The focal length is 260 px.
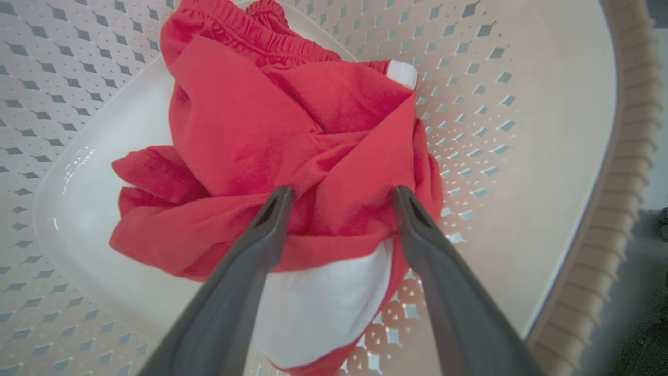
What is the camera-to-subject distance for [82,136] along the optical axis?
152mm

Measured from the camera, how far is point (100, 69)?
0.14 meters

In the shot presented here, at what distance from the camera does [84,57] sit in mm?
133

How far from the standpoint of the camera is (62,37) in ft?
0.38

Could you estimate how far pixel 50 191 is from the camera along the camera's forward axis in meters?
0.14

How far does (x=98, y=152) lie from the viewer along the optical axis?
0.16 metres

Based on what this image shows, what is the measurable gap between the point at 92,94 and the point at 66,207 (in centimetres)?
7.0

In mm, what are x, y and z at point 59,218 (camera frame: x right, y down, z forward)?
(-163, 22, 143)

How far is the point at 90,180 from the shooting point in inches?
6.00

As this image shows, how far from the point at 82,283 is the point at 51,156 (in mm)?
79

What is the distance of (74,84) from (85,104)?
1.4cm

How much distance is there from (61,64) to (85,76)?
0.048 ft

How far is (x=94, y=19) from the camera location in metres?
0.12

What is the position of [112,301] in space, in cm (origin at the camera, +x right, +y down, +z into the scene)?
(-13.6, 7.4, 15.0)

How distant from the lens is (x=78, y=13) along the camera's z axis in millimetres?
117

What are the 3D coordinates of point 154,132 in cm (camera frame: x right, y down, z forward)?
(-12.2, -3.3, 17.1)
